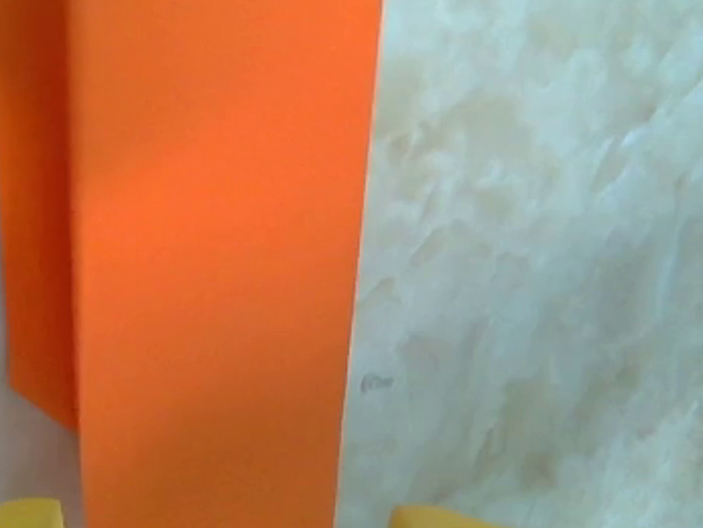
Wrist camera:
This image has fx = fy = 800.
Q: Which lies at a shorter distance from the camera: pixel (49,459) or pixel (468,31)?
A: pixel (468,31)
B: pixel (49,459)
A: B
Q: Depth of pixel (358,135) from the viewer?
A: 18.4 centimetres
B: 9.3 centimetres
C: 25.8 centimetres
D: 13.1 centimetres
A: A
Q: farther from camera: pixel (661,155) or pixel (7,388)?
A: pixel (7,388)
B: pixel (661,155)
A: B
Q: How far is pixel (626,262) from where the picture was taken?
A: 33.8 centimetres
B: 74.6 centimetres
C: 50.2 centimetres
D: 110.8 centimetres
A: A
